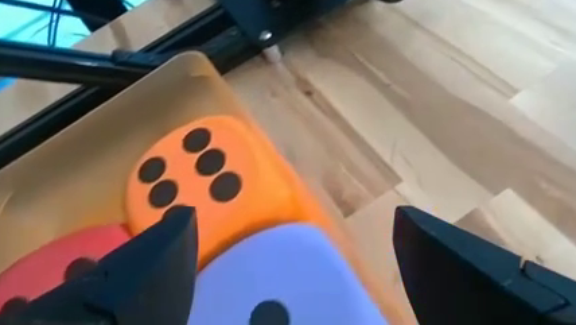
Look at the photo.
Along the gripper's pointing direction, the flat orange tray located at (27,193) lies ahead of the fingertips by one hundred eighty-eight millimetres.
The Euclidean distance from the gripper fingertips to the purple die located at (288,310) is seventy-seven millimetres.
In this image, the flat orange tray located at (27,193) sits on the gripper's left.
